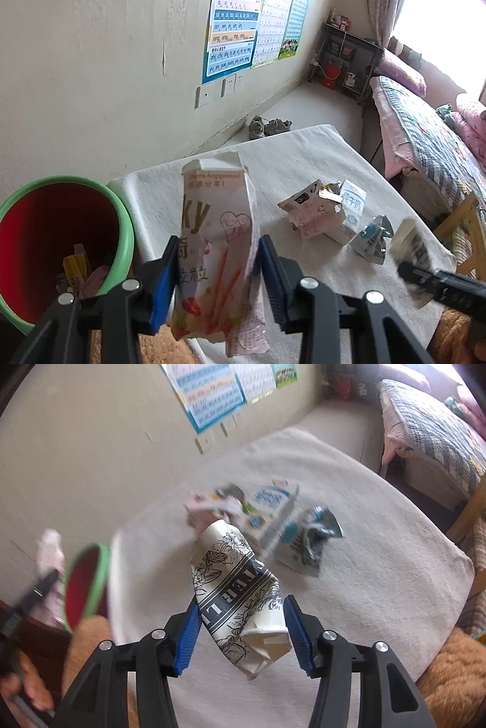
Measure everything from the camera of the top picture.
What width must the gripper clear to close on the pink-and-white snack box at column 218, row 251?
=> about 0.03 m
